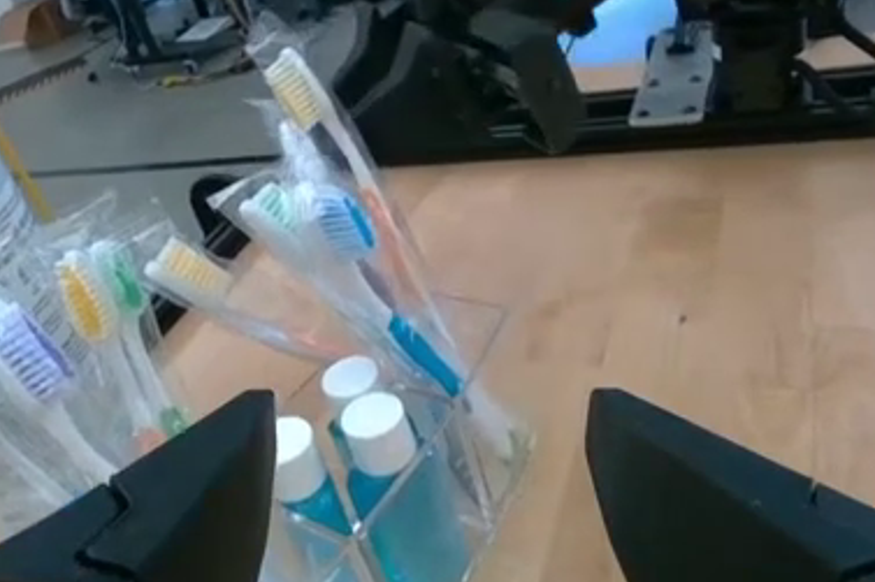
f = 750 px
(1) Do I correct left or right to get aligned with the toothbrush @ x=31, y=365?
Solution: left
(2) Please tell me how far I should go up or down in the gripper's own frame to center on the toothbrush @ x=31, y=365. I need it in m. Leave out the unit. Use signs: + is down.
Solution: 0.035
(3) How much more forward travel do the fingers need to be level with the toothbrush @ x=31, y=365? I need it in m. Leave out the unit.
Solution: 0.087
